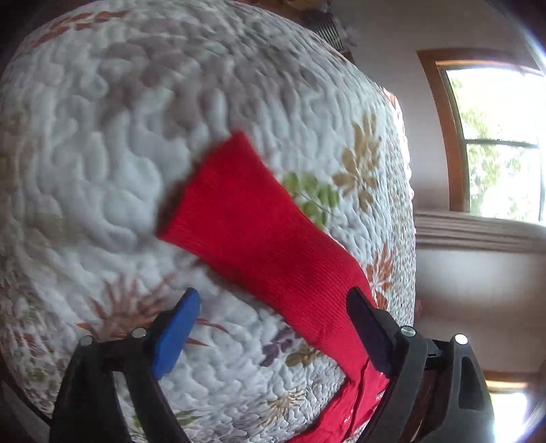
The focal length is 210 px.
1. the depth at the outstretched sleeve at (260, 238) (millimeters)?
156mm
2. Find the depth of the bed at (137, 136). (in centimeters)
9.7cm
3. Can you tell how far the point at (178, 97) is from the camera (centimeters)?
10.5cm
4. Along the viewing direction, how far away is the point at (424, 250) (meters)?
1.527m
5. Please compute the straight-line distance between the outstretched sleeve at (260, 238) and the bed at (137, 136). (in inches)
4.4in
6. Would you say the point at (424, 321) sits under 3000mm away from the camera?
Yes
